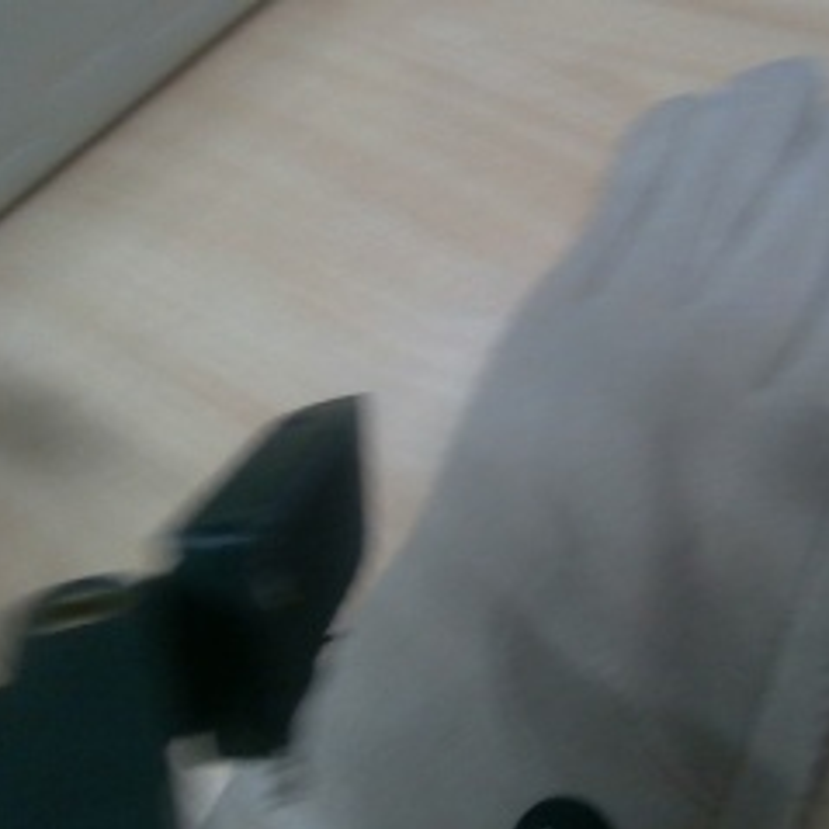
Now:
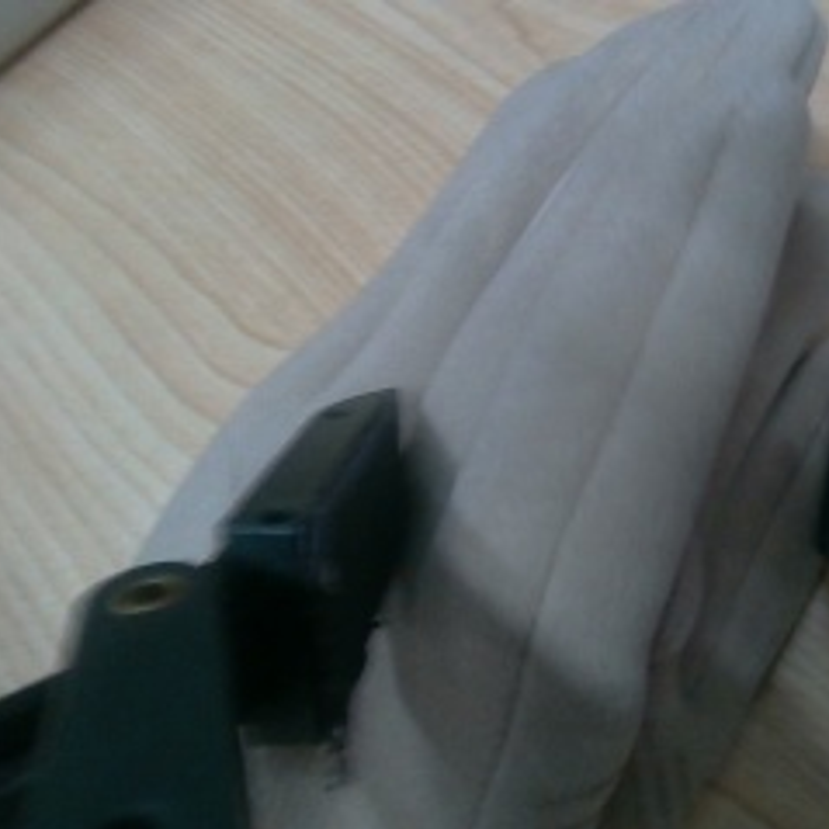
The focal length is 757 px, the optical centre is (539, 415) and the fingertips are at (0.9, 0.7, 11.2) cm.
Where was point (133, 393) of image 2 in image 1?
[342, 365]
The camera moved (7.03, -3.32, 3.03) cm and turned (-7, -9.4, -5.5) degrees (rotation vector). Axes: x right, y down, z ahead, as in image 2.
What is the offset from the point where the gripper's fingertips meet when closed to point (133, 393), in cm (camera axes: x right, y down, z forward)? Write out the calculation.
In image 1: (342, 365)
Lens distortion: small
With the camera's turn undone = (342, 365) rotated by (7, 9.4, 5.5) degrees = (478, 261)
Disparity in x = 478 - 133 = 345 px
Pixels from centre = 478 - 539 = -61 px
Depth = (focal length * move right - pixels from centre * move ahead) / disparity = (757 * 7.03 - (-61) * 3.03) / 345 = (5321.71 - (-184.83)) / 345 = 5506.54 / 345 = 16.0 cm
Right of the camera = (x - centre x) * depth / focal length = (133 - 539) * 16.0 / 757 = -8.6 cm
Down from the camera = (y - centre y) * depth / focal length = (393 - 415) * 16.0 / 757 = -0.5 cm
Offset = (right, down, depth) - fingertips = (-8.6, -0.5, 16.0) - (0.9, 0.7, 11.2) = (-9.5, -1.2, 4.8) cm
Would closing now pinch that exact spot? no
